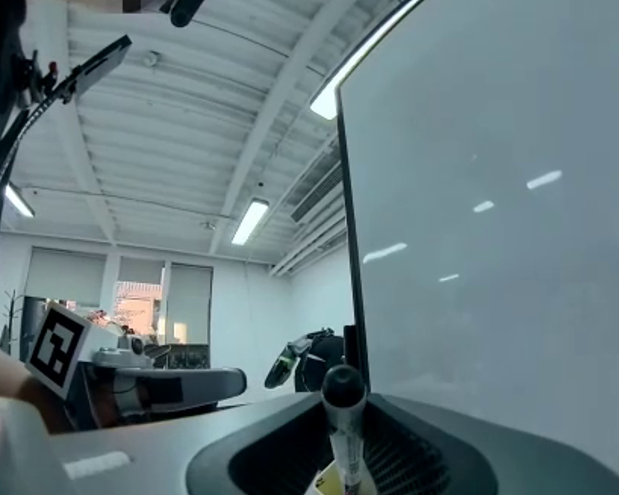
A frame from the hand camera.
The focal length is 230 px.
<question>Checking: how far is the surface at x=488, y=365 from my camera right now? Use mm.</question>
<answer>151 millimeters</answer>
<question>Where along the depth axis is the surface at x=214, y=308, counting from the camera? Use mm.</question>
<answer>4034 millimeters</answer>
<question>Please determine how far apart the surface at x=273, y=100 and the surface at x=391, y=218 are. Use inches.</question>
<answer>65 inches</answer>
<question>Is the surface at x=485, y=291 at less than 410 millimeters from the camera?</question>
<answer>yes</answer>
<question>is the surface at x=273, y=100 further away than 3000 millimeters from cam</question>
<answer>no</answer>
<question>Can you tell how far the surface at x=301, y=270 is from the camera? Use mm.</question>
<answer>4412 millimeters</answer>
